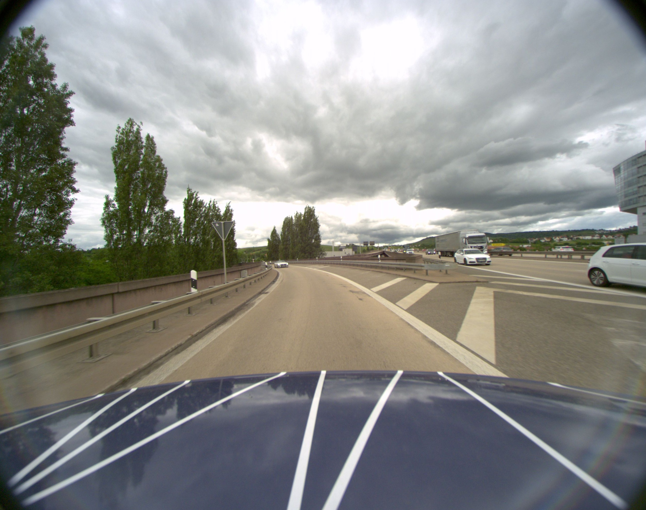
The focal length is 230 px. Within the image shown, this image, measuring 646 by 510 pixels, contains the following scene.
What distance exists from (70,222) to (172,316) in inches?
514

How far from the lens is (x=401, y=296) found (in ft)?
29.6

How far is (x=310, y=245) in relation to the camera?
220 ft

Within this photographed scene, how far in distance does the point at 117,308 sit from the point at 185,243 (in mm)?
33586

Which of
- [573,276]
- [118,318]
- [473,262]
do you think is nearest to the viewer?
[118,318]

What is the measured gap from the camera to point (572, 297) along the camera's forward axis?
23.7 feet

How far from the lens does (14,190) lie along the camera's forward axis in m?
11.0

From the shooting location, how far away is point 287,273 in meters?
24.5

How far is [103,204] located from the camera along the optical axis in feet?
65.7

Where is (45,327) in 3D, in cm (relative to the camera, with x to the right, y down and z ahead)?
(-456, 115, 371)

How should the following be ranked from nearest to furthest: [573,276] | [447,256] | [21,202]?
[573,276] → [21,202] → [447,256]

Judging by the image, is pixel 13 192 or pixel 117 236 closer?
pixel 13 192

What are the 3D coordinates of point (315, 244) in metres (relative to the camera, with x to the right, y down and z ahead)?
(-2.65, -3.91, 66.88)

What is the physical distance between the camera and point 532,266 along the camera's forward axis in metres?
18.2

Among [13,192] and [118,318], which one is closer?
[118,318]

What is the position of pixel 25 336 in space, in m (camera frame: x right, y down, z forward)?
(-4.56, 1.21, 3.46)

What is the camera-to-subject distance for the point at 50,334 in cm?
377

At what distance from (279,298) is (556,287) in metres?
11.2

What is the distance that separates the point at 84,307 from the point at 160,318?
126cm

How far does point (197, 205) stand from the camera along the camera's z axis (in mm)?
33048

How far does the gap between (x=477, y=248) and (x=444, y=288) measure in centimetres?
2587

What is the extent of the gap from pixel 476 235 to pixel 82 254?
39.2m

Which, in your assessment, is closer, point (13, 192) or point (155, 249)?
point (13, 192)
